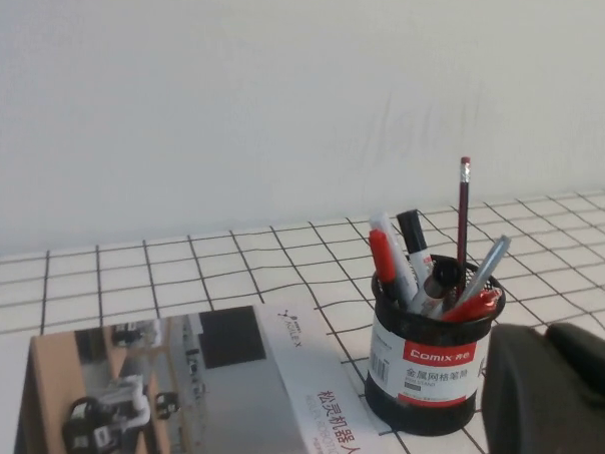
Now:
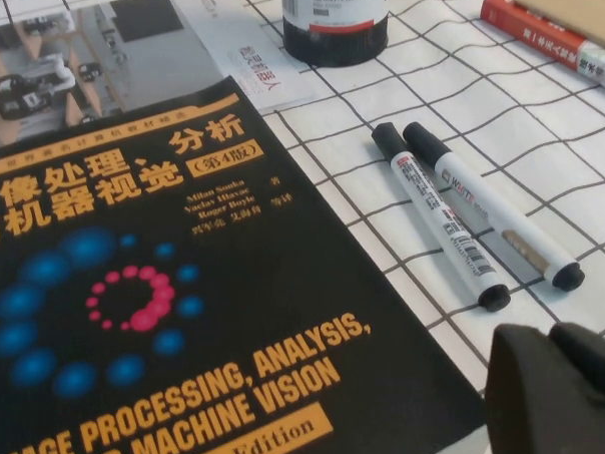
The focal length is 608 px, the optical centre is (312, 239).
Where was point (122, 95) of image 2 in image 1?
[194, 444]
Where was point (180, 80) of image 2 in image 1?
[256, 430]
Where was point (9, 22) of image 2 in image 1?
[99, 325]
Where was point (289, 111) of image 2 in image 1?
out of view
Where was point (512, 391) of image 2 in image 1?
on the gripper
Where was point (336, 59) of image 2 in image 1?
[421, 428]
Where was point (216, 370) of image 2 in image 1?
out of view
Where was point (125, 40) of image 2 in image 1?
[207, 366]
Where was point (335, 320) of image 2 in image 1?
out of view
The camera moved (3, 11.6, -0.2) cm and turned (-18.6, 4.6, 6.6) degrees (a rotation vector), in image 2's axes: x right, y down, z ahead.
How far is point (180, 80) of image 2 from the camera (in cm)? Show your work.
Same point in image 1: (256, 430)
Lens distortion: small
Corrected for the turn = (256, 430) rotated by (18.6, -4.6, -6.6) degrees = (220, 235)
Shift in y = 235 - 80 = 155 px
Pixels from centre = 235 - 239 = -4 px
Depth = (focal length * move down - pixels from centre * move ahead) / shift = (608 * 11.6 - (-4) * (-0.2)) / 155 = (7052.8 - 0.8) / 155 = 7052 / 155 = 45.5 cm
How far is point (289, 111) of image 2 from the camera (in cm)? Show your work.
Same point in image 1: out of view, so can't triangulate
Depth ≈ 42.6 cm
